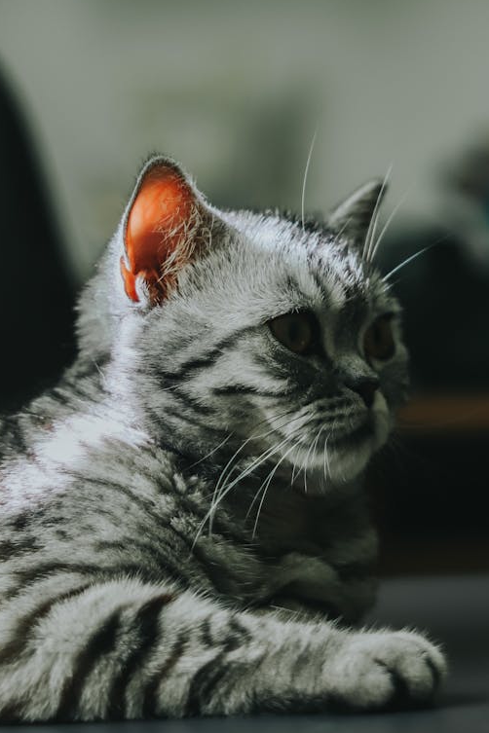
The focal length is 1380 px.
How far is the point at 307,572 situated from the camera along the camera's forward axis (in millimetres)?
669

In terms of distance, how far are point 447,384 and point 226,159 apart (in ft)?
1.61

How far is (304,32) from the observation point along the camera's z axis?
6.25 feet

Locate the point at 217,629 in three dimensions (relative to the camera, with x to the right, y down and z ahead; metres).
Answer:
(-0.01, 0.11, 0.58)

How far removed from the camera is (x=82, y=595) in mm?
585

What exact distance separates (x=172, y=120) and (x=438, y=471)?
24.8 inches

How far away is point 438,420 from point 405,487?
180 millimetres

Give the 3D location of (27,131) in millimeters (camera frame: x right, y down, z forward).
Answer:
(-176, -191, 1116)

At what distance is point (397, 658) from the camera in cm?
59

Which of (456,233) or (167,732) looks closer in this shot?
(167,732)

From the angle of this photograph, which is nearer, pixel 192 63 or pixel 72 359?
pixel 72 359

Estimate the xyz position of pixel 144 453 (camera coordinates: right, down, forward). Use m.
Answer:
(-0.05, 0.04, 0.65)

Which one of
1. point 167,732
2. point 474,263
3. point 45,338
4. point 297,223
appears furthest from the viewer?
point 474,263

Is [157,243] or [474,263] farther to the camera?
[474,263]

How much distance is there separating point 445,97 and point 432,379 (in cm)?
53

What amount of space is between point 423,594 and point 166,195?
0.37 m

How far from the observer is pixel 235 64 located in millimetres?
1908

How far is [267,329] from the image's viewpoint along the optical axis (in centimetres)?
66

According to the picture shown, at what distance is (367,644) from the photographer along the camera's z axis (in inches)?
23.4

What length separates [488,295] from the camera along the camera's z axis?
1.70 meters

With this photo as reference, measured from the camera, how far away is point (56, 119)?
6.09 ft

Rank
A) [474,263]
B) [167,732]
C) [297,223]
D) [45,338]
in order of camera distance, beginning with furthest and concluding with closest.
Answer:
[474,263] → [45,338] → [297,223] → [167,732]

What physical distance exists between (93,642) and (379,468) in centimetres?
23
